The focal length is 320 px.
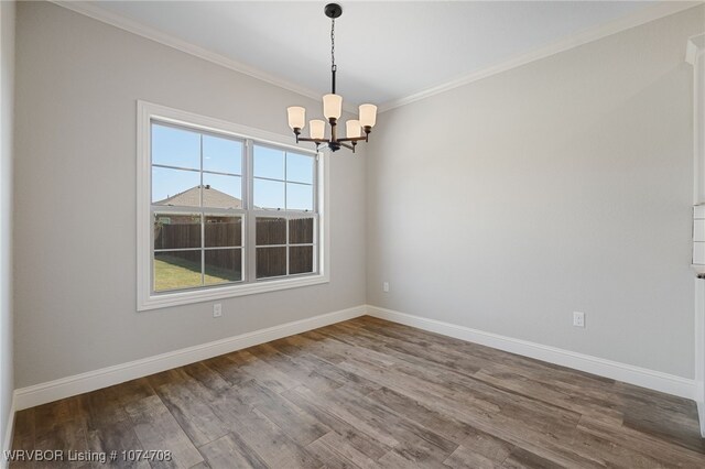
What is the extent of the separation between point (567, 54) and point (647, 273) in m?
1.97

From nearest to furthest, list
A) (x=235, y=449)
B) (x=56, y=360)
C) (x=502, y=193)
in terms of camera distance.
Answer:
(x=235, y=449), (x=56, y=360), (x=502, y=193)

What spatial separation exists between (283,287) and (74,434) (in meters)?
2.03

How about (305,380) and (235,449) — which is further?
(305,380)

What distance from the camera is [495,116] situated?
3.29 meters

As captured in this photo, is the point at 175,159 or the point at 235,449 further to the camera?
the point at 175,159

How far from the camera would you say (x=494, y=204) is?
10.9ft

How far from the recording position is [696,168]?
2238 millimetres

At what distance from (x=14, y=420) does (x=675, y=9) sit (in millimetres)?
5334

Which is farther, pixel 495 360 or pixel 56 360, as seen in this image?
pixel 495 360

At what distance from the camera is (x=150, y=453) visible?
5.75 feet

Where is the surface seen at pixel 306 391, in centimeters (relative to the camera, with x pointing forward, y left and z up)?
(242, 35, -120)

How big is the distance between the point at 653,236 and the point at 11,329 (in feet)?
14.9

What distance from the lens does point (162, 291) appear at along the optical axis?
2850 millimetres

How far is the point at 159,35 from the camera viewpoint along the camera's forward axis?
2705 millimetres

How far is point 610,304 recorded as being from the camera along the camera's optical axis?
263cm

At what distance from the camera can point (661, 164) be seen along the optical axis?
7.91 ft

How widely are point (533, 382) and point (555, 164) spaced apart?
6.27ft

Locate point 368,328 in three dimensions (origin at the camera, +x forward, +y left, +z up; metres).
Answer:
(3.94, -0.20, -1.17)

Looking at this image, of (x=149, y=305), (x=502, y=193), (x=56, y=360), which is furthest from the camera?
(x=502, y=193)

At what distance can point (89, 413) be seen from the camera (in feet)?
6.94

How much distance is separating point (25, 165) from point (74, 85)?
683mm

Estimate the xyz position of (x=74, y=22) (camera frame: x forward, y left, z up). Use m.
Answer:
(2.35, 2.05, 1.57)
